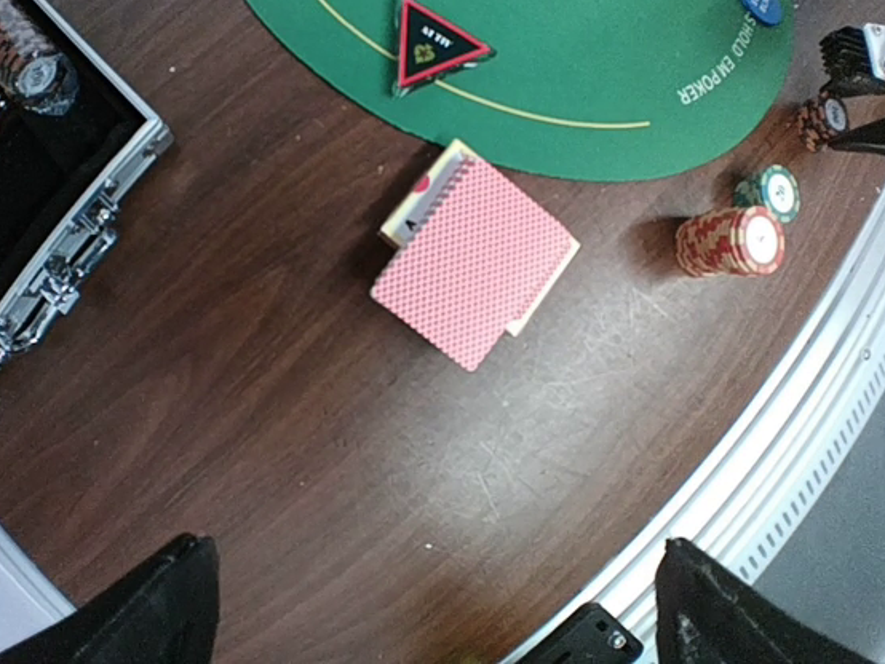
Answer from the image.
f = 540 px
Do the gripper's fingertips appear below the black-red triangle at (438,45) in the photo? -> Yes.
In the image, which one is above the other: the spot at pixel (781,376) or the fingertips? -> The spot at pixel (781,376).
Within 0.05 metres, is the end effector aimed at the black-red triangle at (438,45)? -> no
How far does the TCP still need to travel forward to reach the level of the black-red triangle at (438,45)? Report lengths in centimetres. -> 25.7 centimetres.
